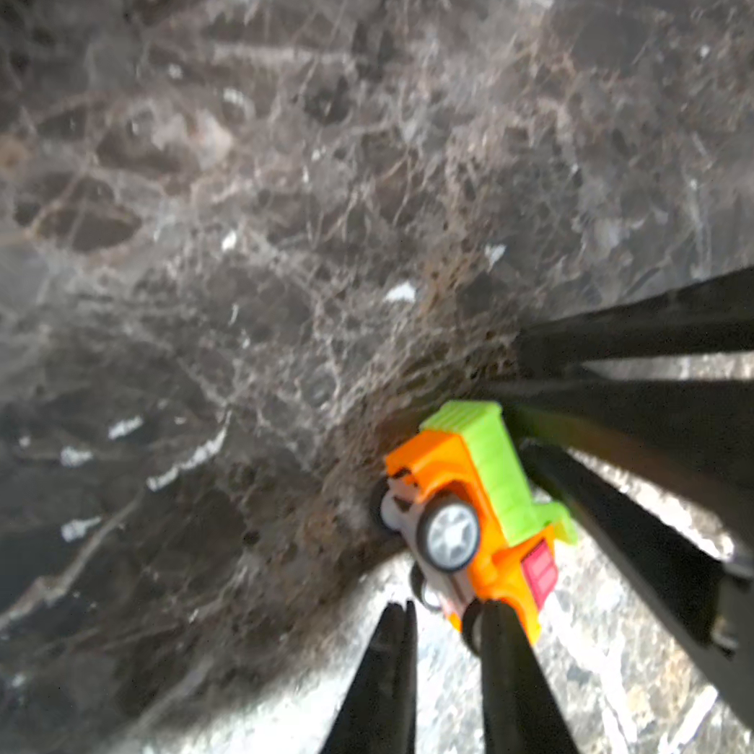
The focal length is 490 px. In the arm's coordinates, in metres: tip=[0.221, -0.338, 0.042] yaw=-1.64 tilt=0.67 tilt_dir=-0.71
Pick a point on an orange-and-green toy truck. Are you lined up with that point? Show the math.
Orange-and-green toy truck: at (468, 499)
Spot straight below the gripper: (438, 612)
Error right in the picture ≈ 0.006 m
Error up in the picture ≈ 0.021 m
Picture right, in the arm's axes = (cos(yaw), sin(yaw)) = (cos(-1.64), sin(-1.64)) = (-0.069, -0.998)
Picture up, in the arm's axes = (-sin(yaw), cos(yaw)) = (0.998, -0.069)
Move = error right × picture right + error up × picture up = 0.006 × (-0.069, -0.998) + 0.021 × (0.998, -0.069) = (0.021, -0.007) m
Goal = tip + move = (0.221, -0.338) + (0.021, -0.007) = (0.242, -0.345) m
Length of the move = √(0.021² + (-0.007)²) = 0.022 m
Lined up (within 0.02 m)? 0.022 ≥ 0.02, so no
